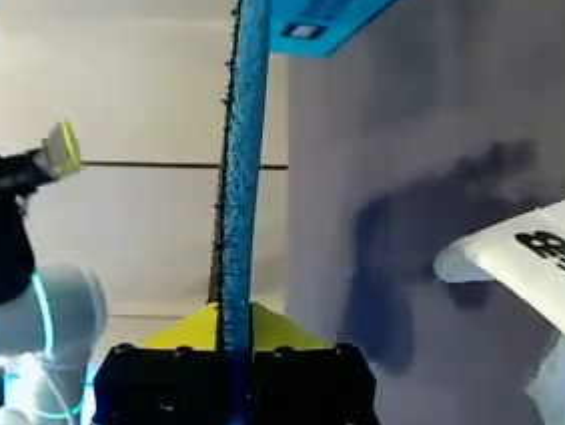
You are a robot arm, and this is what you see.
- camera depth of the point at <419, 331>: 0.41 m.
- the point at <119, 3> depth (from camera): 1.52 m.
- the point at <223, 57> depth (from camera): 1.67 m.
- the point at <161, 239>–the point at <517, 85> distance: 1.56 m.
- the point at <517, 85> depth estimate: 0.27 m.
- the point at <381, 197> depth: 0.49 m.
